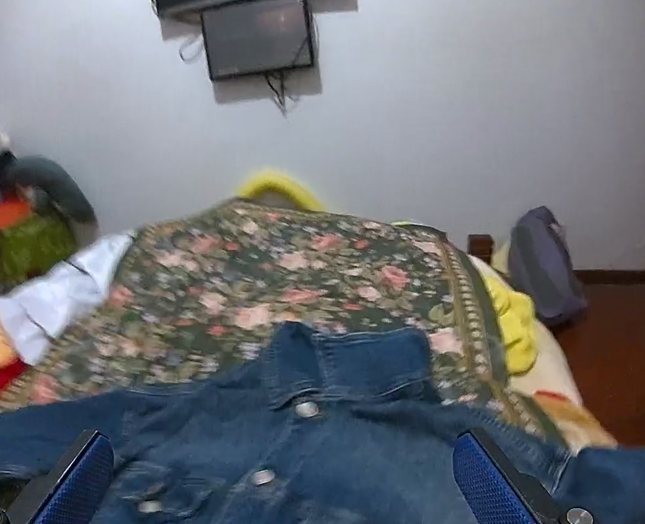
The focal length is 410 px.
Camera-wise, the floral bedspread at (279, 270) or the blue denim jacket at (279, 513), which is closer?
A. the blue denim jacket
B. the floral bedspread
A
quick check: the spot at pixel (417, 198) or the spot at pixel (263, 501) closer to cam?
A. the spot at pixel (417, 198)
B. the spot at pixel (263, 501)
B
Nearer to camera: the spot at pixel (562, 485), or the grey backpack at (542, 263)?
A. the spot at pixel (562, 485)
B. the grey backpack at (542, 263)
A
Work out how far the yellow cloth at (515, 323) is from the camera's viewpoint.
A. 118 centimeters
B. 55 centimeters
B
Is it the spot at pixel (169, 442) or the spot at pixel (427, 93) that's farther from the camera?
A. the spot at pixel (427, 93)
B. the spot at pixel (169, 442)
A
Is the spot at pixel (81, 16) more than 70 centimeters from where the picture was taken?
A. Yes
B. No
A
